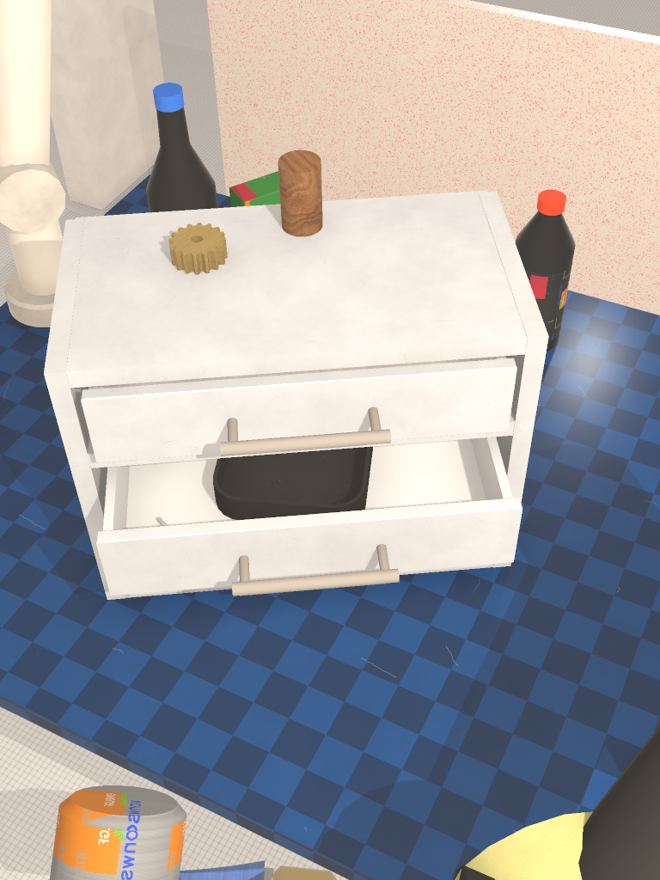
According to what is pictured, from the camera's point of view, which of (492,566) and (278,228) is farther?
(492,566)

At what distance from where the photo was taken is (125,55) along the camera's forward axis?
2.547m

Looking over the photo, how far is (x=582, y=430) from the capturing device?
1.172m

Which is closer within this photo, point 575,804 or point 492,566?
point 575,804

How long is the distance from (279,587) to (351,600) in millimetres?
184

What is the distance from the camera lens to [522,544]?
1062mm

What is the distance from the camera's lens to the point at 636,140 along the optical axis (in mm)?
1398

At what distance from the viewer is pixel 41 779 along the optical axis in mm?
1608

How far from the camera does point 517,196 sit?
153.6cm

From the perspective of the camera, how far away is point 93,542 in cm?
96.3

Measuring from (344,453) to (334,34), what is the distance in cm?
76.7

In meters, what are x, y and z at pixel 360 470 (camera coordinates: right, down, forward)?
(0.028, 0.028, 0.981)

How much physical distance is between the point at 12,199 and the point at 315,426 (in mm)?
527

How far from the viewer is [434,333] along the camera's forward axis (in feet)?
2.763

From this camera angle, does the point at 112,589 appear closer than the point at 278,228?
Yes

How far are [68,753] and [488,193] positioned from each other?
1107 millimetres

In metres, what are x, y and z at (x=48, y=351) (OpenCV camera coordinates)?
(-0.218, -0.068, 0.834)
